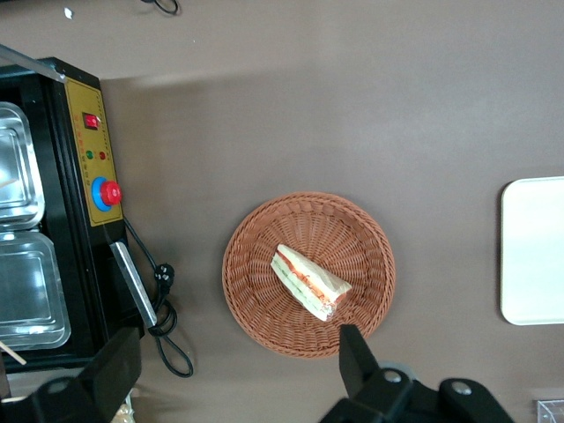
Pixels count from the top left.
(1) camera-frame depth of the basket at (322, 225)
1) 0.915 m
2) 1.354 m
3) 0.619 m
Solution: 3)
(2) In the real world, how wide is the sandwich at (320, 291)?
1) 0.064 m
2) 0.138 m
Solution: 1)
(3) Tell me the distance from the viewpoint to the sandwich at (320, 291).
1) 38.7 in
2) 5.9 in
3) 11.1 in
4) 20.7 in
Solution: 4)
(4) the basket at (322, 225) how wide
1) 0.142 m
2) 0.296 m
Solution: 2)
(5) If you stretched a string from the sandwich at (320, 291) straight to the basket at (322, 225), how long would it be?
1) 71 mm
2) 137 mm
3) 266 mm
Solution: 2)
